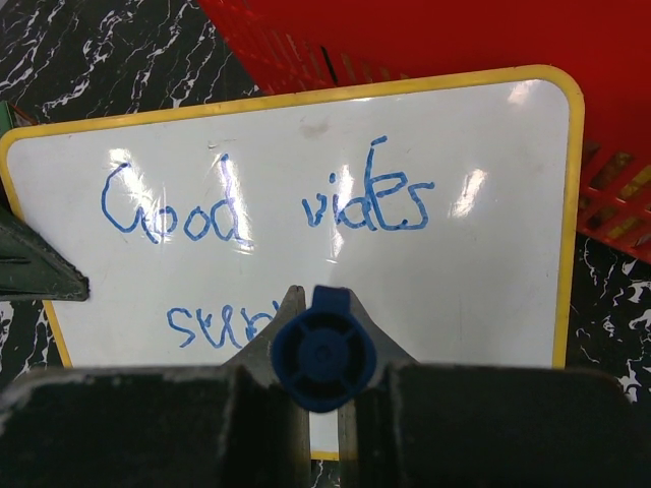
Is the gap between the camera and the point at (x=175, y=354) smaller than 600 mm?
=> Yes.
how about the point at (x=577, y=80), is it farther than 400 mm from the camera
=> No.
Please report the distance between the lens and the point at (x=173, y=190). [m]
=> 0.208 m.
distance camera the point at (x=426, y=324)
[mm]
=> 205 mm.
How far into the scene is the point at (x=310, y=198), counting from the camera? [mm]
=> 197 mm.
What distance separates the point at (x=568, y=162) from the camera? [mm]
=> 171 mm.
